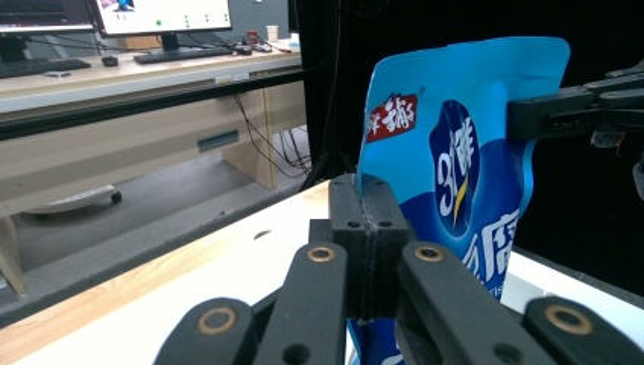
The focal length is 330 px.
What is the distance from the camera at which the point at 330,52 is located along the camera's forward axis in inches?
55.88

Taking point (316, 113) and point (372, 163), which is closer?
point (372, 163)

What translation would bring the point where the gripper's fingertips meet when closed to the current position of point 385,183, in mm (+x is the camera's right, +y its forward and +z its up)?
(13, 8, 7)

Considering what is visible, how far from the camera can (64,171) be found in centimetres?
121.6

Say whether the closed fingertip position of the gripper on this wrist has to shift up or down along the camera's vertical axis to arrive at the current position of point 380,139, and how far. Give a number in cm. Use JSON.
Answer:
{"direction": "up", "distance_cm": 2.5}

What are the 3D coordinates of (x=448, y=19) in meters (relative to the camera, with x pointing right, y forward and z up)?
(0.460, 1.193, 0.596)

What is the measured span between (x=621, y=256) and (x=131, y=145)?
68.16 inches

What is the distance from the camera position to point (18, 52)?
1354mm

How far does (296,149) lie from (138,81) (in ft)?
3.30

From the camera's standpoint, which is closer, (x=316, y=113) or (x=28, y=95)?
(x=28, y=95)

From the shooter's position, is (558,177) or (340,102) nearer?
(558,177)

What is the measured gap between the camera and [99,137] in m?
1.25

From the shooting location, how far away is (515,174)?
0.18 m

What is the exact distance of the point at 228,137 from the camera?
161.9cm

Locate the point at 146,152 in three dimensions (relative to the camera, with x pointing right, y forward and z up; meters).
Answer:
(-0.745, 1.388, 0.126)

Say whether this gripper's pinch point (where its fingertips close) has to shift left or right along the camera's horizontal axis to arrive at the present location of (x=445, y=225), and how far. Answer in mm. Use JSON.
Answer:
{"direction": "right", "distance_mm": 54}

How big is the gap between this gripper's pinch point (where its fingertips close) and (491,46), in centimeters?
11.4

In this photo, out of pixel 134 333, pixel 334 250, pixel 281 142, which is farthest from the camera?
pixel 281 142

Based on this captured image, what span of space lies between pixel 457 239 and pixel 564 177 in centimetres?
105.5

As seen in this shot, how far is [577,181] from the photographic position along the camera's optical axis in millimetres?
971

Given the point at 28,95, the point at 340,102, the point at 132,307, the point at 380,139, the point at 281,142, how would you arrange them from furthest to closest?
the point at 281,142 > the point at 340,102 > the point at 28,95 > the point at 132,307 > the point at 380,139

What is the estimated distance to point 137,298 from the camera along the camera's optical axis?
1.495ft

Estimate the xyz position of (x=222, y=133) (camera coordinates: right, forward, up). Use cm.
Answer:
(-48.3, 158.9, 23.9)

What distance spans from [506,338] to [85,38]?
2.31 m

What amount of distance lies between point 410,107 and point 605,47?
107.6 cm

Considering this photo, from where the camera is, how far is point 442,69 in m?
0.15

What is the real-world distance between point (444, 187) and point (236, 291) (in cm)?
38.3
